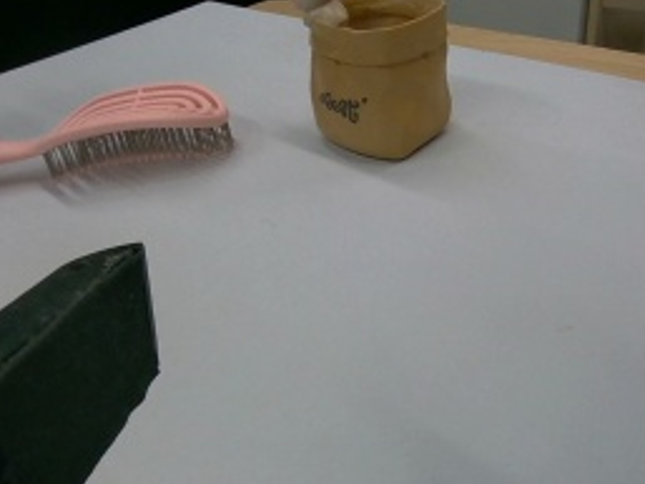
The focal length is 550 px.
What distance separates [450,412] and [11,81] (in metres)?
0.539

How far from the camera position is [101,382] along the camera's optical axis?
0.259 ft

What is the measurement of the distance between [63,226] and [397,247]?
19.1cm

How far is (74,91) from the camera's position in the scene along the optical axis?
494mm

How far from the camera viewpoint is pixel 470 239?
0.247 metres

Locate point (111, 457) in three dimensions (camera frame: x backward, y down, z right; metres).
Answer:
(-0.192, 0.073, -0.070)

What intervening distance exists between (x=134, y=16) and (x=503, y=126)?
3.705ft

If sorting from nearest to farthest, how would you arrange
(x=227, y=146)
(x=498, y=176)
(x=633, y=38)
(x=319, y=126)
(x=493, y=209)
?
(x=493, y=209) → (x=498, y=176) → (x=319, y=126) → (x=227, y=146) → (x=633, y=38)

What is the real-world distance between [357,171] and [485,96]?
0.119 meters

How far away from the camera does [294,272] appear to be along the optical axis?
25.2cm

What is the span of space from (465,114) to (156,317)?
224mm

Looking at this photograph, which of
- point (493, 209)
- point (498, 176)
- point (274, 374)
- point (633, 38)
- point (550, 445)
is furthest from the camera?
point (633, 38)

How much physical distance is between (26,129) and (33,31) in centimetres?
79.1

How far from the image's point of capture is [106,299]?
0.080 m

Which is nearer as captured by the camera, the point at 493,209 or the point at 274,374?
the point at 274,374

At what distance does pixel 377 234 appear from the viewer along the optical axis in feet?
0.863

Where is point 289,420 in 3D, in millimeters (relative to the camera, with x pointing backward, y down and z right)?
(-191, 61, -11)

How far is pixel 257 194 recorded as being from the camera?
1.017ft

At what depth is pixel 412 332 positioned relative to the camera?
0.211m

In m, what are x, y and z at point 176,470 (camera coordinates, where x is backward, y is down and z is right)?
(-0.184, 0.074, -0.047)

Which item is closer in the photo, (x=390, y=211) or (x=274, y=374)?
(x=274, y=374)

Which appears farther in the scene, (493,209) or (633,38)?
(633,38)

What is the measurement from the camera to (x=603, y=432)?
164 mm
